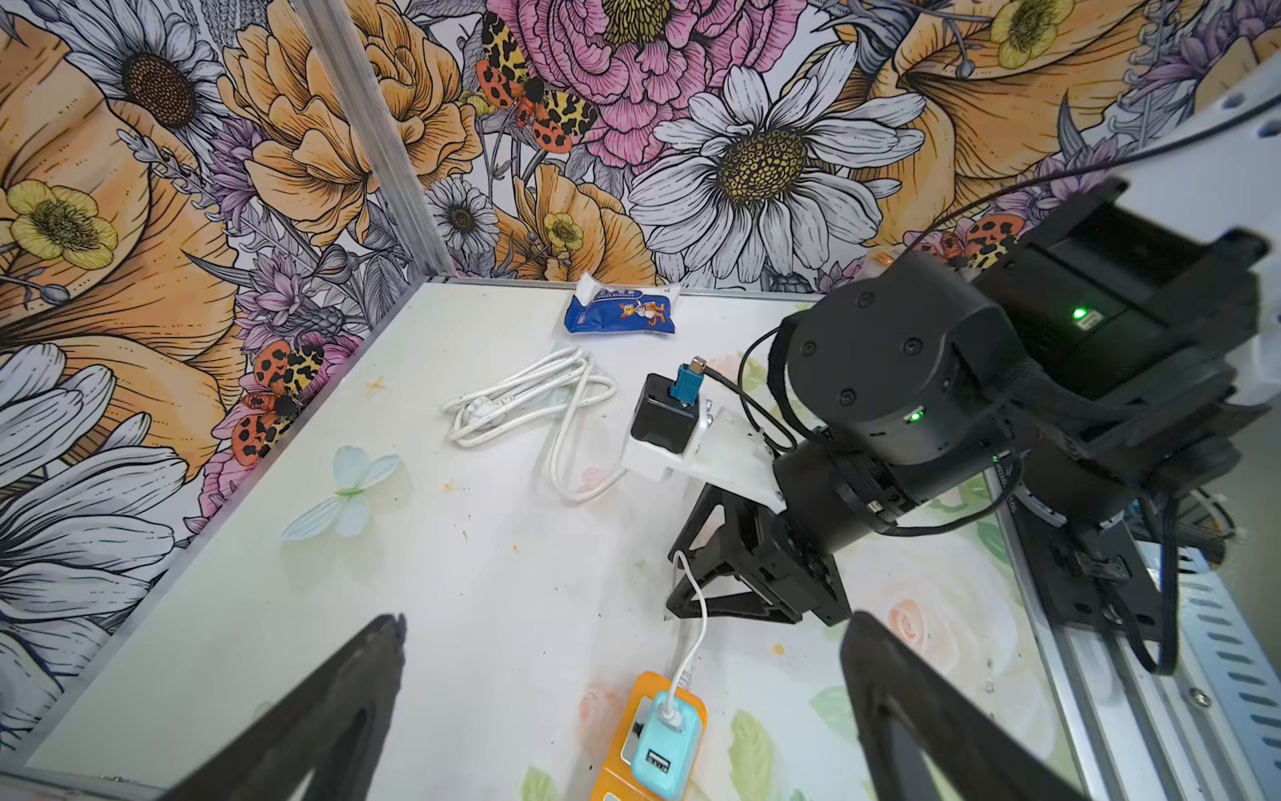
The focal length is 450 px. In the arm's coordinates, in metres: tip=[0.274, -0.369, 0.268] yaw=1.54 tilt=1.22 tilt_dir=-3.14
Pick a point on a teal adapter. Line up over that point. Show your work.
Teal adapter: at (662, 753)
Spot straight below the gripper: (664, 755)
Error right in the picture ≈ 0.000 m
Error up in the picture ≈ 0.001 m
Picture right, in the arm's axes = (cos(yaw), sin(yaw)) = (cos(1.54), sin(1.54)) = (0.031, 1.000)
Picture up, in the arm's axes = (-sin(yaw), cos(yaw)) = (-1.000, 0.031)
Move = error right × picture right + error up × picture up = 0.000 × (0.031, 1.000) + 0.001 × (-1.000, 0.031) = (-0.001, 0.000) m
Goal = tip + move = (0.274, -0.369) + (-0.001, 0.000) = (0.273, -0.369) m
Length of the move = √((-0.001)² + 0.000²) = 0.001 m
Already lined up (within 0.02 m)? 0.001 < 0.02, so yes
